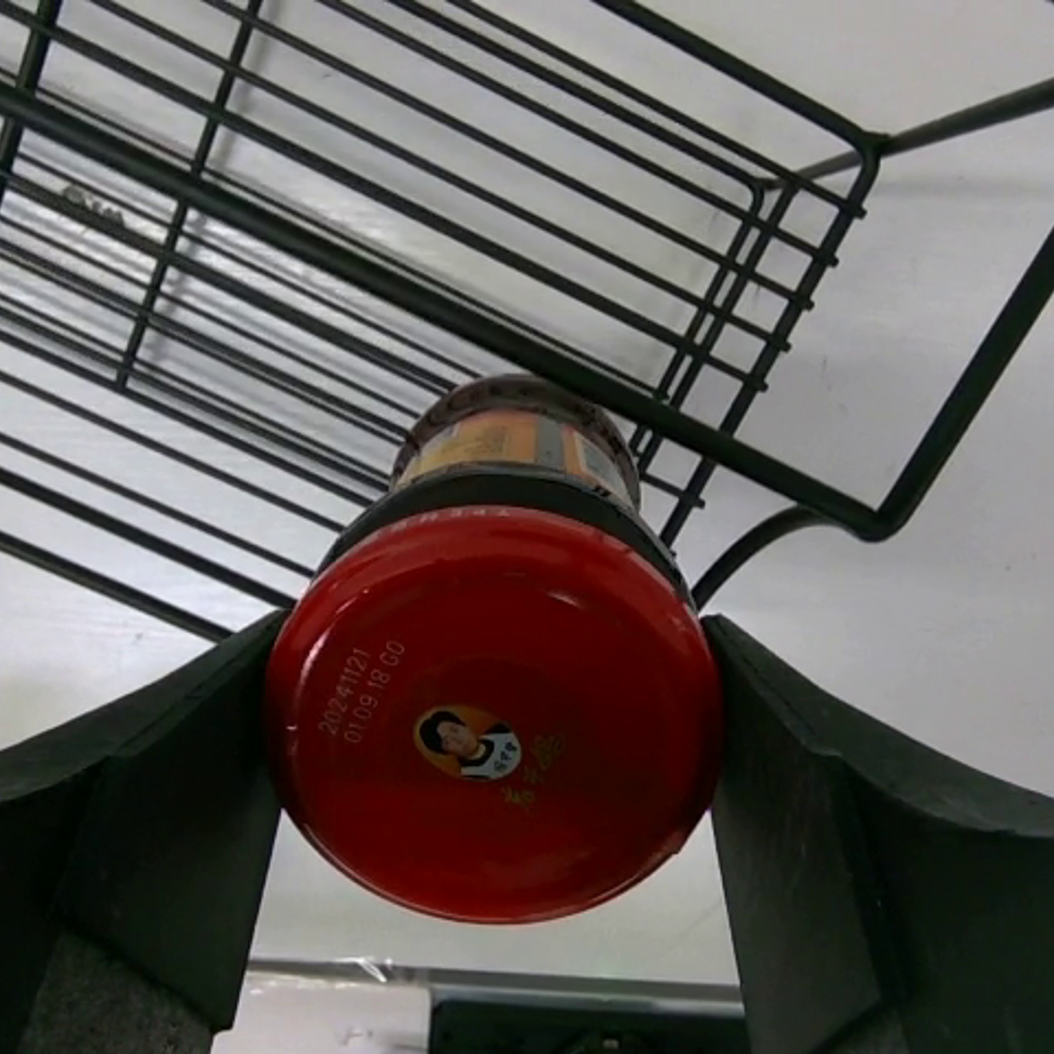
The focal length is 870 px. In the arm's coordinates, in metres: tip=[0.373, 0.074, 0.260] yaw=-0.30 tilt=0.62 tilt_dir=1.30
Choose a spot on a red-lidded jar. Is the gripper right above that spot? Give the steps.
Red-lidded jar: pixel (495, 714)
Where the gripper would land: (497, 631)
Gap right in the picture ≈ 0.002 m
Gap up in the picture ≈ 0.004 m
Picture right, in the arm's axes = (cos(yaw), sin(yaw)) = (cos(-0.30), sin(-0.30)) = (0.955, -0.296)
Picture up, in the arm's axes = (-sin(yaw), cos(yaw)) = (0.296, 0.955)
Move = gap right · picture right + gap up · picture up = 0.002 · (0.955, -0.296) + 0.004 · (0.296, 0.955) = (0.003, 0.003) m
New position = tip + move = (0.373, 0.074) + (0.003, 0.003) = (0.376, 0.077) m
Length of the move = √(0.003² + 0.003²) = 0.004 m
Lined up (within 0.02 m)? 0.004 < 0.02, so yes
